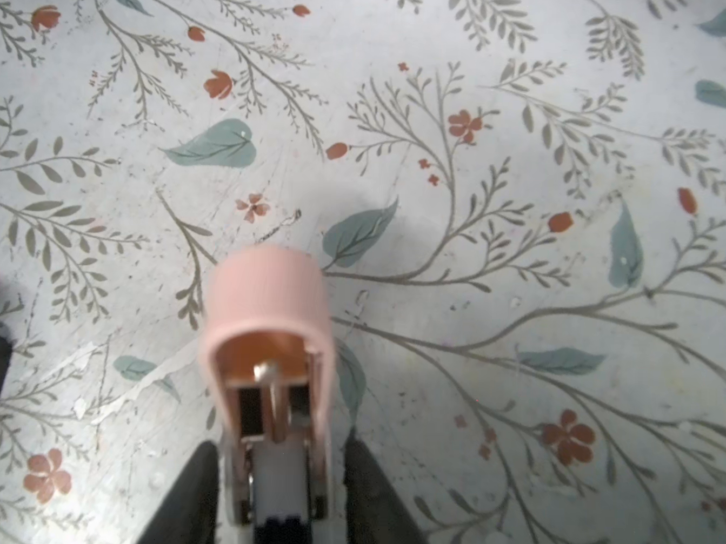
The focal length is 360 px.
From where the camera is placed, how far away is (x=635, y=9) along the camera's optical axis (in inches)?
7.10

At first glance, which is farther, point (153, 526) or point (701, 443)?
point (701, 443)

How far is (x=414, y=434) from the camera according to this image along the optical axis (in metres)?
0.124

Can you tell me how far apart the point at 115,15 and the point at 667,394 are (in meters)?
0.240

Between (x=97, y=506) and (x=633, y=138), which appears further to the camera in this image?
(x=633, y=138)

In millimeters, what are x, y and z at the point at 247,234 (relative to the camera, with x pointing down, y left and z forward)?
(-13, 41, 123)

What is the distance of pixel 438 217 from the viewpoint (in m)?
0.141

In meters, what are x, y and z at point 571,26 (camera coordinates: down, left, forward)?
(-0.097, -0.084, 0.172)

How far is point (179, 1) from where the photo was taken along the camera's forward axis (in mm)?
134

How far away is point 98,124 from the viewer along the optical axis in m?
0.117

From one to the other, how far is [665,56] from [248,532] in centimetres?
22.7

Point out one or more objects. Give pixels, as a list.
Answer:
- pink stapler (265, 299)

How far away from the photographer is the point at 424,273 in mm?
135

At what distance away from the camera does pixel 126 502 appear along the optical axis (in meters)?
0.100

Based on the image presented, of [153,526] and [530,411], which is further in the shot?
[530,411]

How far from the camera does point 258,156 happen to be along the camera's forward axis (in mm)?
129

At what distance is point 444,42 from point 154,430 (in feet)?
0.572

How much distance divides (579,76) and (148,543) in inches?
7.93
